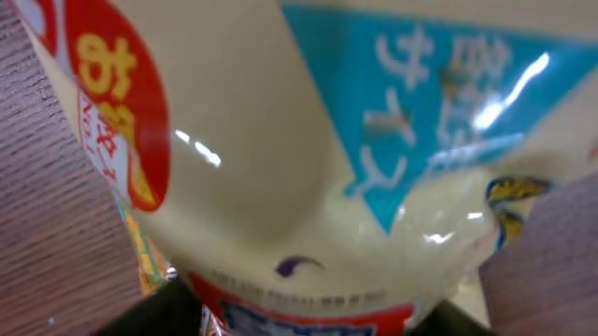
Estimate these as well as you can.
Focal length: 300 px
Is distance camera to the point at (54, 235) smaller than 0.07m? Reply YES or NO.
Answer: NO
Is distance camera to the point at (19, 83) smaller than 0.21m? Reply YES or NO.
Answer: YES
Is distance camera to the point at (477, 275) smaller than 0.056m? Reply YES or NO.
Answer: NO
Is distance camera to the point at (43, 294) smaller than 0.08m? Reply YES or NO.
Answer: NO
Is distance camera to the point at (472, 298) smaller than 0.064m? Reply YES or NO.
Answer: NO
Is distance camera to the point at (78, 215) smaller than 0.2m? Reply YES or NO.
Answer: YES
